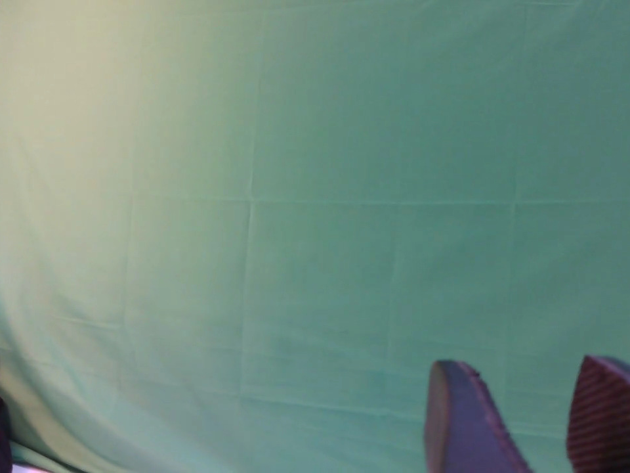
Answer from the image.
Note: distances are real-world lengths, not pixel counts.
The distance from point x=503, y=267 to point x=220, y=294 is 33.1 cm.
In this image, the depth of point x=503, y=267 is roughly 58.8 cm.
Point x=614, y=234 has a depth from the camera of 55.0 cm.
